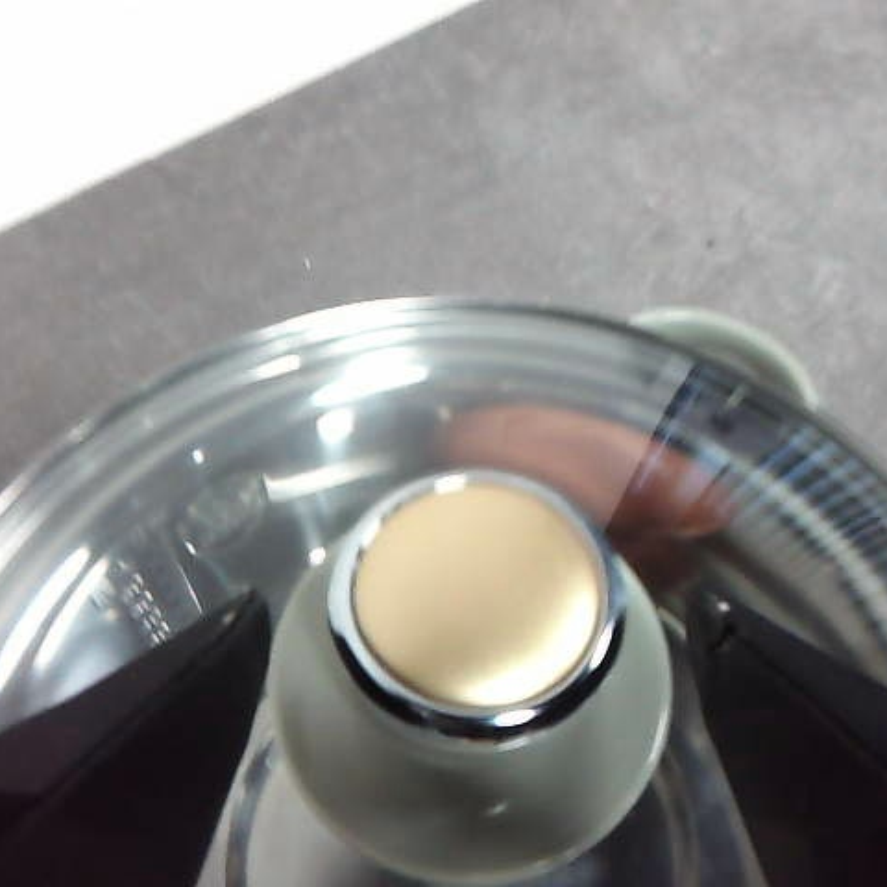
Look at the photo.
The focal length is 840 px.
Seen from the wrist camera, the green knob near (473, 675) sits off the gripper axis vertically, at 0.005 m down.
